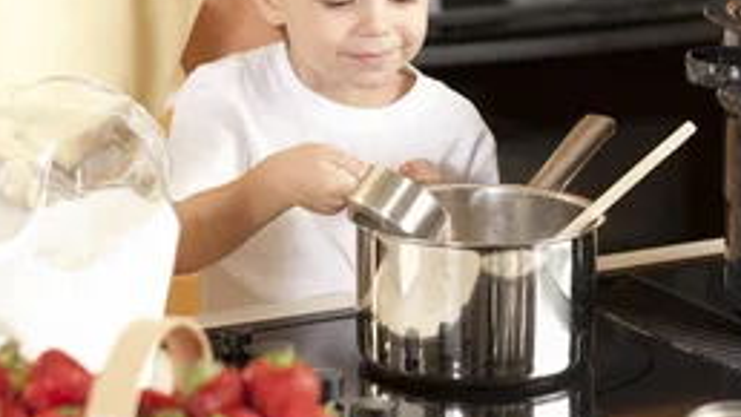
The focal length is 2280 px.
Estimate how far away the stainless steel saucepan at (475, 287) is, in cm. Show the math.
Opposite edges: (355, 284), (595, 284)
True span ≈ 15.6 cm
Span in the image = 595 - 355 = 240 px
Distance from the camera = focal length · true span / span in the image = 2280 · 15.6 / 240 = 148.2 cm
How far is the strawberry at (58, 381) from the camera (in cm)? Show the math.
Opposite edges: (25, 381), (92, 381)
True span ≈ 3.4 cm
Span in the image = 92 - 25 = 67 px
Distance from the camera = focal length · true span / span in the image = 2280 · 3.4 / 67 = 115.7 cm
